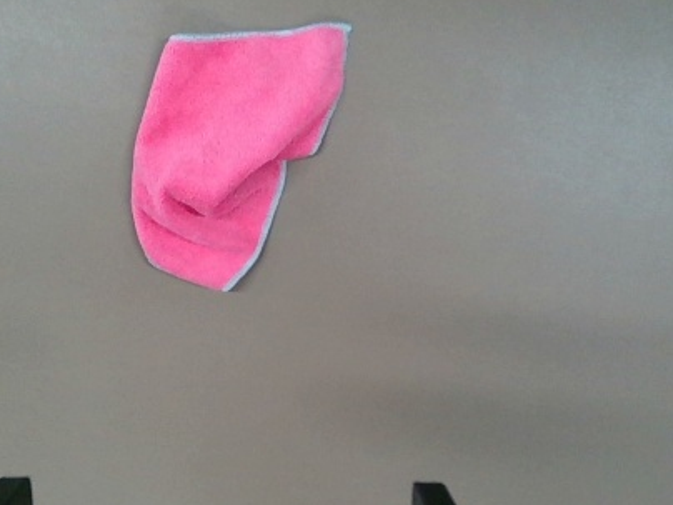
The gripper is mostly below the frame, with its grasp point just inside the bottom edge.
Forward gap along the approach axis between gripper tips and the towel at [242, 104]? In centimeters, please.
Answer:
about 39.4 cm
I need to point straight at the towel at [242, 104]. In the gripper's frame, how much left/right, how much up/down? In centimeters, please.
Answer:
left 0.9 cm, up 14.6 cm
